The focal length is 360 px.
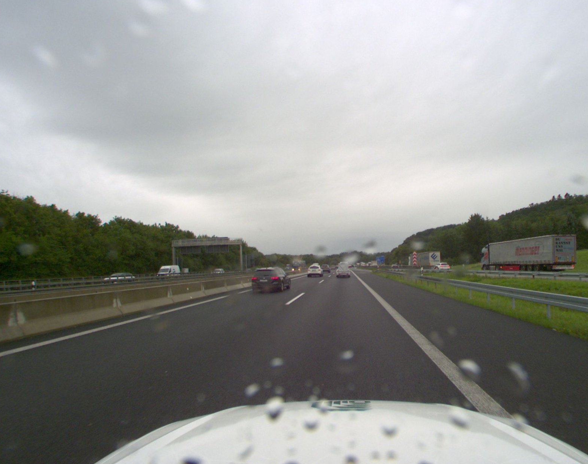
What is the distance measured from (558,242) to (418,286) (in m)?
21.4

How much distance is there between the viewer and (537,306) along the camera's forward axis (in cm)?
1099

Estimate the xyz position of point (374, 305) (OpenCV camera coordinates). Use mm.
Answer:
(3041, 2693, 12990)

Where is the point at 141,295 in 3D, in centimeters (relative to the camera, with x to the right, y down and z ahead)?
(-542, 232, 1380)

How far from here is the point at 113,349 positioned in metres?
7.21

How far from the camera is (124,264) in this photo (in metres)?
78.4

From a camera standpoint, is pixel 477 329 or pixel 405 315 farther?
pixel 405 315

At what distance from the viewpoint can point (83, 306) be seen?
429 inches

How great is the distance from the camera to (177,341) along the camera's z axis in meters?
7.67

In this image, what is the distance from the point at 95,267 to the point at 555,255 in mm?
69323

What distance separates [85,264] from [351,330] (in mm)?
68414

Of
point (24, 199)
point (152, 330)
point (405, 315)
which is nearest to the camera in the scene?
point (152, 330)

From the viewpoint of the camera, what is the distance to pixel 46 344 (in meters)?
7.87

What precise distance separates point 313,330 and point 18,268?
58.1 metres

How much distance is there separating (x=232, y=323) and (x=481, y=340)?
20.7 feet

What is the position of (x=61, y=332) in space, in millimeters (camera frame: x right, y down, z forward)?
(-5547, 2444, 9337)

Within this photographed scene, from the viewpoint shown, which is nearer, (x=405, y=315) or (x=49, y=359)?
(x=49, y=359)

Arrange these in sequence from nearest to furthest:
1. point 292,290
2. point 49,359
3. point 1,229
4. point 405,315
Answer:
point 49,359
point 405,315
point 292,290
point 1,229

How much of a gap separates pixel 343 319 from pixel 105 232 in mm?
75248

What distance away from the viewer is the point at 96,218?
2996 inches

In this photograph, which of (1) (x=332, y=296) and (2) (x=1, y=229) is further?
(2) (x=1, y=229)

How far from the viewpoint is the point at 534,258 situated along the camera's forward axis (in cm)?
3770

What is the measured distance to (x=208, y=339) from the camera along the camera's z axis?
25.6 feet
